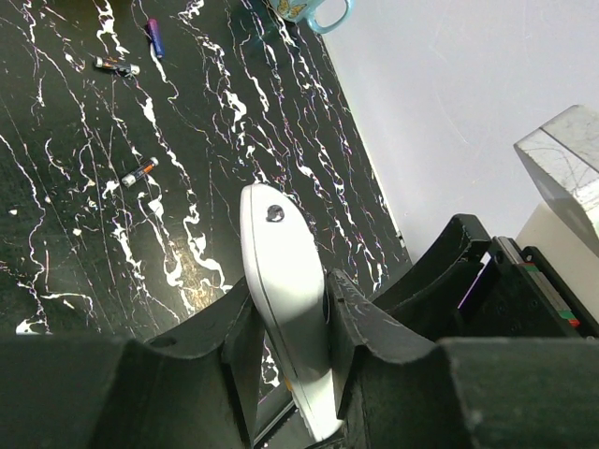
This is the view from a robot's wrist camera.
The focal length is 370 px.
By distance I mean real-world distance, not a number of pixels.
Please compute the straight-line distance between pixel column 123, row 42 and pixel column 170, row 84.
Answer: ~2.5 inches
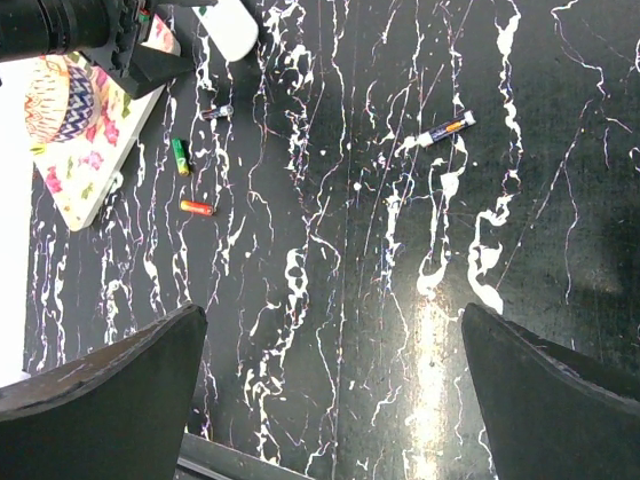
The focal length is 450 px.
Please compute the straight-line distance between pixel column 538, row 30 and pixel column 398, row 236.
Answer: ~6.8 inches
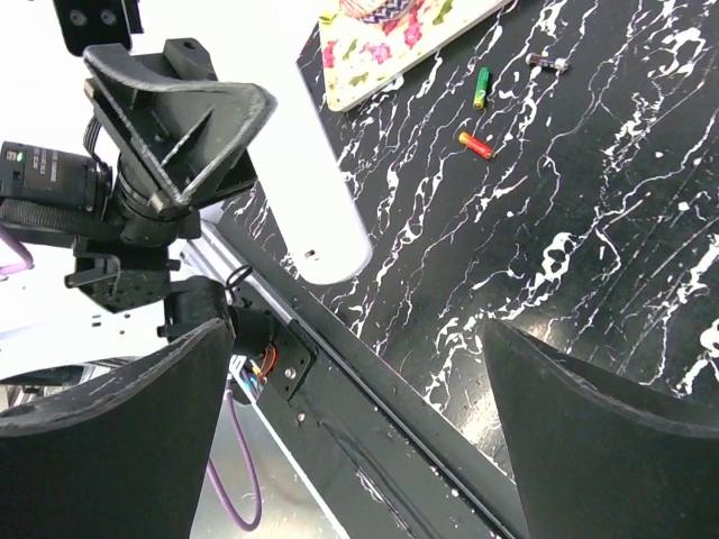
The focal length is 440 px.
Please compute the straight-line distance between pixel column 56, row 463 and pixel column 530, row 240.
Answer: ~15.6 inches
